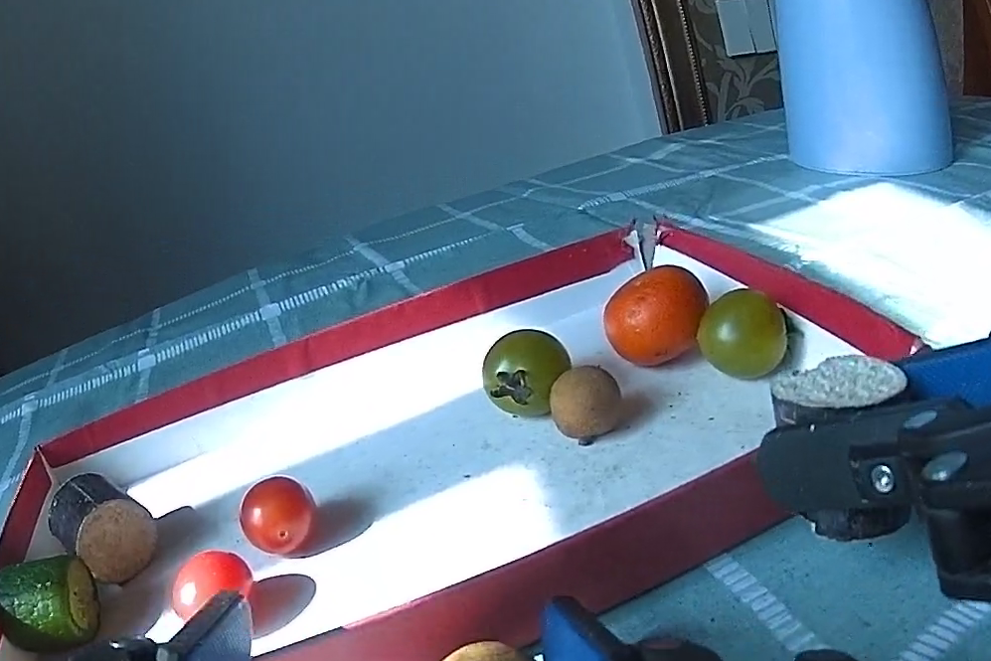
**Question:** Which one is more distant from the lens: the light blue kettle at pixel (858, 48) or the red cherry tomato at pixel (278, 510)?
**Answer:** Looks like the light blue kettle.

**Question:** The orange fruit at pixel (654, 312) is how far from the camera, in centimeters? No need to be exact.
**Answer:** That's 28 centimeters.

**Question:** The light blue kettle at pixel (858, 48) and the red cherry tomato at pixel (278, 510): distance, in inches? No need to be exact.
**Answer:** Just about 21 inches.

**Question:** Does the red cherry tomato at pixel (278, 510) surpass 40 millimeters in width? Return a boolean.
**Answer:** False

